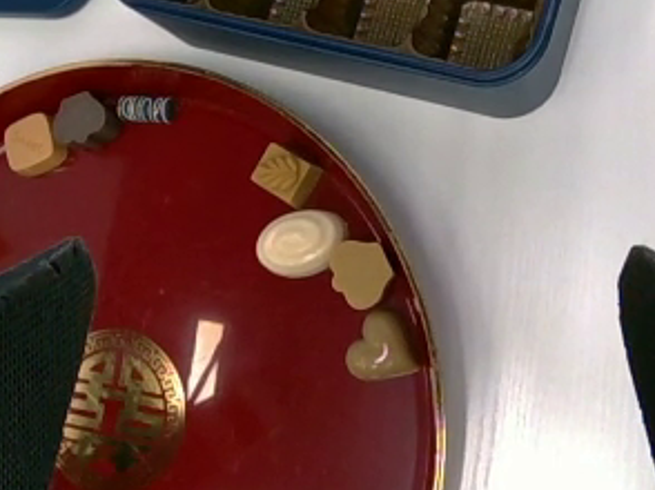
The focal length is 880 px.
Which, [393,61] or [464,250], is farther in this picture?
[464,250]

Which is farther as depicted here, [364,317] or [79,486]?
[79,486]

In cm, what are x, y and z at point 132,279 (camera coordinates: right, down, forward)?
(-8.6, 1.4, 39.3)

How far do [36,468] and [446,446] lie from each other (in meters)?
0.237

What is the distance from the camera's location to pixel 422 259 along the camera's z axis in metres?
0.356

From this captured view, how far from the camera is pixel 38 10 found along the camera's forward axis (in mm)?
419

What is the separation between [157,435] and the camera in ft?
1.252

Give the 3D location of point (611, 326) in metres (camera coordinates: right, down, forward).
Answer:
(0.108, 0.031, 0.330)

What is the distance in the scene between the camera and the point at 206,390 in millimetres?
376

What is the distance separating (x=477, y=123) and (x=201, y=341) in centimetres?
14.8

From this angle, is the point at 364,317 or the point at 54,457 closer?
the point at 54,457

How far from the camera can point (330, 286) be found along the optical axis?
0.362m

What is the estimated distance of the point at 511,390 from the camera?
0.340m

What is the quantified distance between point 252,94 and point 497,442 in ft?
0.551

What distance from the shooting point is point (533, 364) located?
338 millimetres

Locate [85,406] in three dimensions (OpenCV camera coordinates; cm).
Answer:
(-10.5, 7.0, 39.4)

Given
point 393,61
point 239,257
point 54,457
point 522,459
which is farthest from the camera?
point 239,257

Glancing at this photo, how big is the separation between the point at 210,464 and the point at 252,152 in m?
0.131

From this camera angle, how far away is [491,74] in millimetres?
299

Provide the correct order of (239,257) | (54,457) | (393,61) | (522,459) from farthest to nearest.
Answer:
(239,257) → (522,459) → (393,61) → (54,457)

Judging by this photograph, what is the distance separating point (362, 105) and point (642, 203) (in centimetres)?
12.1

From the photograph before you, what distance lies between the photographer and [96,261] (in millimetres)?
399

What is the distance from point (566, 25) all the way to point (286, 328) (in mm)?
165
